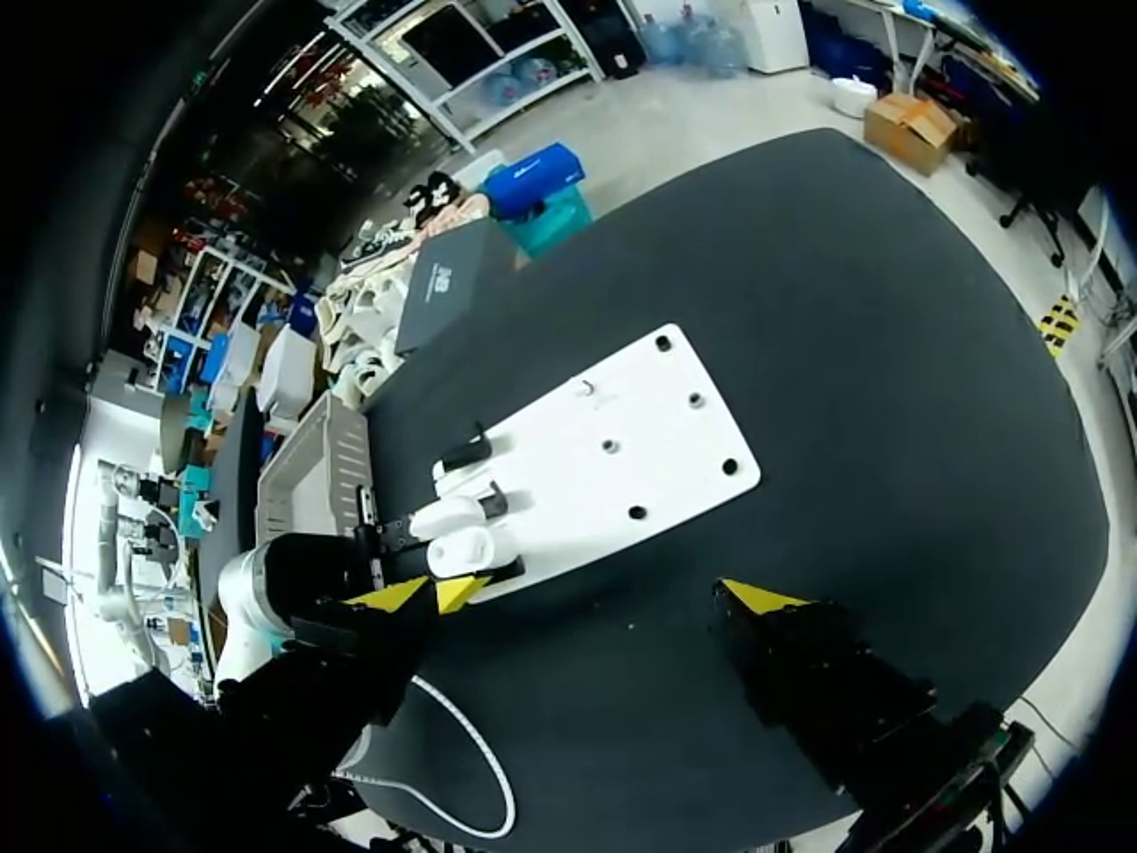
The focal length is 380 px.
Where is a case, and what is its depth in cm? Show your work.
Location: (455, 535)
Edges: (465, 527), (477, 572)
Size in the image = sqrt((477 - 465)^2 + (572 - 527)^2) = 47 px
Physical size ≈ 2.5 cm
Depth = focal length * physical size / size in the image = 380 * 2.5 / 47 = 20.2 cm
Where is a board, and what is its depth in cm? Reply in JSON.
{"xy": [624, 443], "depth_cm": 31.0}
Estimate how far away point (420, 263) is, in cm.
75.1
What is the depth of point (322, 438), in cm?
51.3
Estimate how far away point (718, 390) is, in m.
0.292
